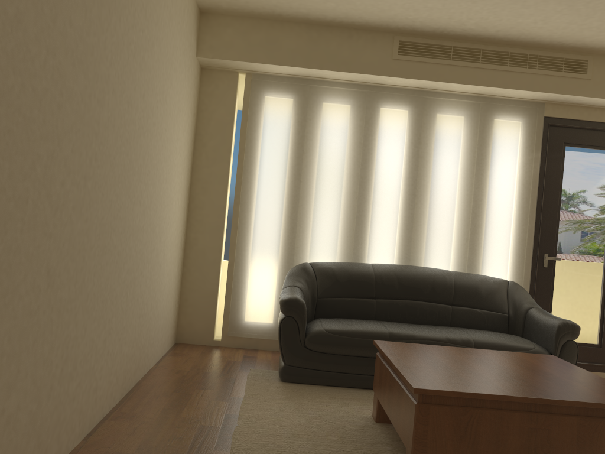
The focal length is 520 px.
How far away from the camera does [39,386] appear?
207 cm

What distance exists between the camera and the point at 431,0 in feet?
13.2

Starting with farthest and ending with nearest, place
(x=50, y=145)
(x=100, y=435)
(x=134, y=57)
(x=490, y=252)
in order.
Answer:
(x=490, y=252) → (x=134, y=57) → (x=100, y=435) → (x=50, y=145)

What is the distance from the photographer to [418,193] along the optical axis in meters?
4.99

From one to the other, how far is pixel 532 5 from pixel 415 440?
331 centimetres

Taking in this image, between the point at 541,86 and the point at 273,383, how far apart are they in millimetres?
3530

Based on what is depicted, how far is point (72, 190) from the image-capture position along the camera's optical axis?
2220 millimetres

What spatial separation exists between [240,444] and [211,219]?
8.45 ft

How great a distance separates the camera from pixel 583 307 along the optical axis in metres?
5.12

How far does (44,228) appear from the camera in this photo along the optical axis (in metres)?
1.99

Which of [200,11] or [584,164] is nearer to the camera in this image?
[200,11]

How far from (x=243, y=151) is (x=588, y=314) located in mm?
3708

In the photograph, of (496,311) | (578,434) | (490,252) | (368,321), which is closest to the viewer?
(578,434)

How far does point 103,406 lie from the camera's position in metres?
2.91

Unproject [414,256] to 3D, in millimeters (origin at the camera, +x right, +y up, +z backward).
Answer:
(1066, -284, -4988)

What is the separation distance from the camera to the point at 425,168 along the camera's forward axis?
16.4ft

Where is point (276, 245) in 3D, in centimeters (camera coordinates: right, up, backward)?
(-25, -17, -494)

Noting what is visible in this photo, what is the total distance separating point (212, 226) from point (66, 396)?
2.70m

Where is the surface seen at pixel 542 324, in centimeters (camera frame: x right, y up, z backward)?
(193, -79, -421)

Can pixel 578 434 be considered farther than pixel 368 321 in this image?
No

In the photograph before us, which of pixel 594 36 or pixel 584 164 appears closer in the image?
pixel 594 36

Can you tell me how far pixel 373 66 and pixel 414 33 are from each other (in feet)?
1.52

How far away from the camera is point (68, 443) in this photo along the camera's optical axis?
2.44 metres
